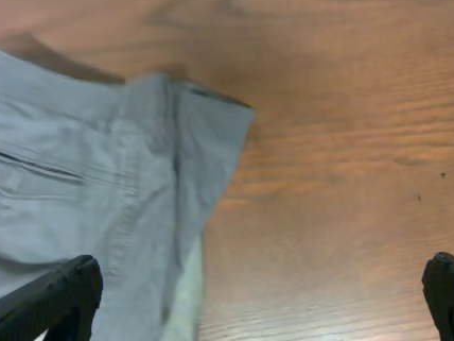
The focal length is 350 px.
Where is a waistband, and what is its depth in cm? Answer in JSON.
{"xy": [83, 100], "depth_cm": 34.3}
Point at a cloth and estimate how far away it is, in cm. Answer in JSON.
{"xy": [83, 167], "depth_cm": 30.9}
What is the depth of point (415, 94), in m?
0.407
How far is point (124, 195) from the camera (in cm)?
30.0
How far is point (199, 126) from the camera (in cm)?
36.7
